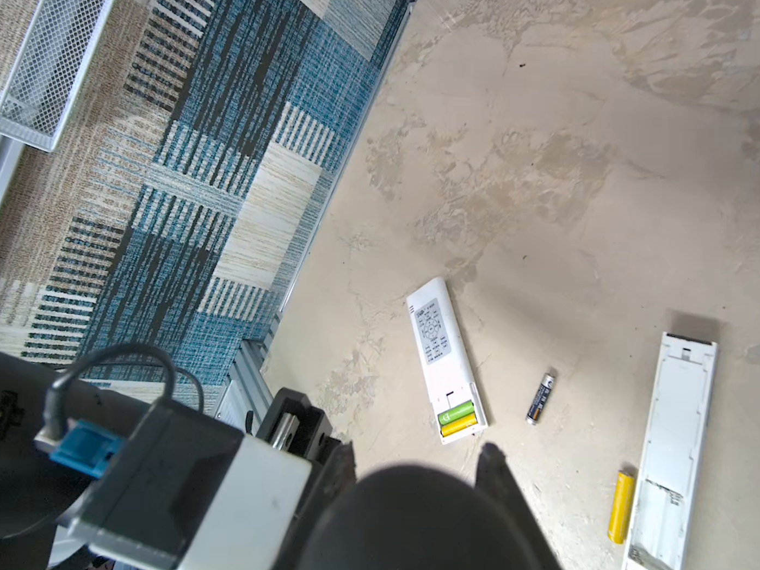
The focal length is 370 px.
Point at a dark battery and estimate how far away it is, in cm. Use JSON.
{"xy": [547, 380], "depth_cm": 31.3}
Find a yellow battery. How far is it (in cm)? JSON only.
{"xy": [626, 482], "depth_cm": 25.8}
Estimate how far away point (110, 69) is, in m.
0.496
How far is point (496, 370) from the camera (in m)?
0.356
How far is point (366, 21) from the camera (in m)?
0.676
